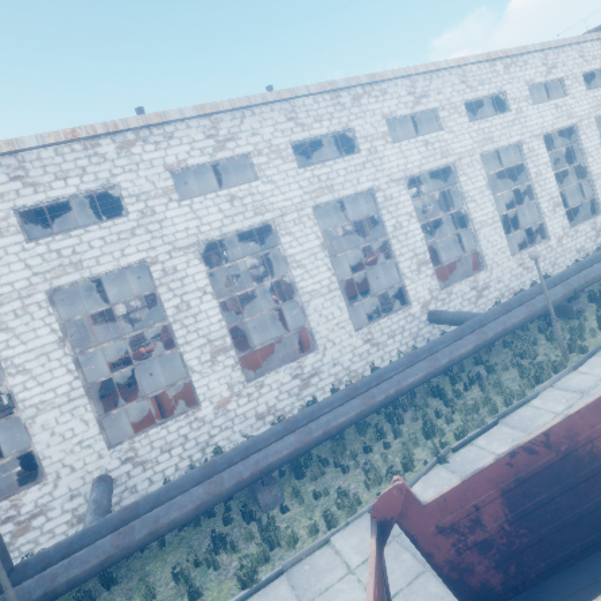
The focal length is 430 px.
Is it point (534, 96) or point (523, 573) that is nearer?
point (523, 573)

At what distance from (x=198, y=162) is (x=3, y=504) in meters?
11.4

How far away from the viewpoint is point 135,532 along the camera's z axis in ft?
33.1

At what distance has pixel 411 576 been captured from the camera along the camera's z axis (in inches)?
303

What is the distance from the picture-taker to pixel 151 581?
33.8 feet

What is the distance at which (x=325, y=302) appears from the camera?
16357mm

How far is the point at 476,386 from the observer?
43.0 feet

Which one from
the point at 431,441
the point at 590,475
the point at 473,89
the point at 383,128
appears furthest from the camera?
the point at 473,89

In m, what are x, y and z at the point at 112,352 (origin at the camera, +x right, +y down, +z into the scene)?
(-12.69, 3.34, 30.85)

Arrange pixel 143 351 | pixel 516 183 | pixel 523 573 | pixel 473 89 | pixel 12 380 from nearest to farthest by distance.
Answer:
pixel 523 573
pixel 12 380
pixel 473 89
pixel 143 351
pixel 516 183

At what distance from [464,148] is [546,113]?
6.10 meters

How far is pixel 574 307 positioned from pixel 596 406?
12760 millimetres

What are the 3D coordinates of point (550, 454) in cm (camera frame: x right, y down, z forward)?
(257, 156, 444)

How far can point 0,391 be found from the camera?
44394 mm

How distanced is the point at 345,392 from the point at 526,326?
24.7ft

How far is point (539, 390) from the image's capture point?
11.4 metres

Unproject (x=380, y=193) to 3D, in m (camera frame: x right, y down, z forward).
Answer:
(3.32, -4.44, 17.13)

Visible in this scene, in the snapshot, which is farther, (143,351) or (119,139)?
(143,351)

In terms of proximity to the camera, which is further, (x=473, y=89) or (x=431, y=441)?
(x=473, y=89)

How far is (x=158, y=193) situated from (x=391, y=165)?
364 inches

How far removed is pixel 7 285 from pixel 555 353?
53.8ft

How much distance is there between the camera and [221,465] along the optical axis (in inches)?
461

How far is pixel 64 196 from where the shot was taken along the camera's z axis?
13.3m
